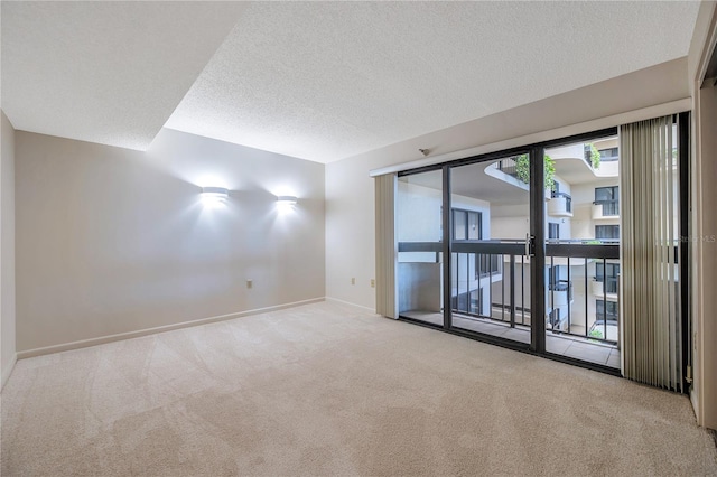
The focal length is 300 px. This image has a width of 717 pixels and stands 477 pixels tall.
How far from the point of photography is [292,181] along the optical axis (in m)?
4.68

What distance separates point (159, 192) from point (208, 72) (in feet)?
6.07

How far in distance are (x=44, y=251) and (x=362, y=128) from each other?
11.2 ft

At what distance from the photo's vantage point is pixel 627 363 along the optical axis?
89.0 inches

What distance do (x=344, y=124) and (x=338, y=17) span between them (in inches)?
65.6

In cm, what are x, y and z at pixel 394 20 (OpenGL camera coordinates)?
(21, 124, -169)

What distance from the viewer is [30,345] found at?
9.12ft

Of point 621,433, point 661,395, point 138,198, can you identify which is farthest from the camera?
point 138,198

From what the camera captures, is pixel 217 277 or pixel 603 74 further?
pixel 217 277

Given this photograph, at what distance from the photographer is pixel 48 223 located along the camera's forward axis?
2.87m

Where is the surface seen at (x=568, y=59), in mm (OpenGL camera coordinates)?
(1478, 1257, -2086)

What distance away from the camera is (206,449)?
1.55 meters

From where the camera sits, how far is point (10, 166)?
259 centimetres

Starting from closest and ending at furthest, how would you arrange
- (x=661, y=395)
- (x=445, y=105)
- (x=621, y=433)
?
(x=621, y=433) < (x=661, y=395) < (x=445, y=105)

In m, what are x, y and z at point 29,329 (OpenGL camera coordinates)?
(-3.08, -0.86, -2.78)

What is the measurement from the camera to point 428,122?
3.25 metres

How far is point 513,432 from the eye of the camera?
1.66 metres

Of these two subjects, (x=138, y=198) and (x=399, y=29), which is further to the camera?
(x=138, y=198)

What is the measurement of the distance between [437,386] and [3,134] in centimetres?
392

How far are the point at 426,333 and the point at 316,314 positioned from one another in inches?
62.9

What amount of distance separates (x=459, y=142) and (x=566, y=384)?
2.46 meters

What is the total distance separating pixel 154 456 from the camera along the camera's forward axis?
4.94 feet

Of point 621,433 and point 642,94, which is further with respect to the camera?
point 642,94
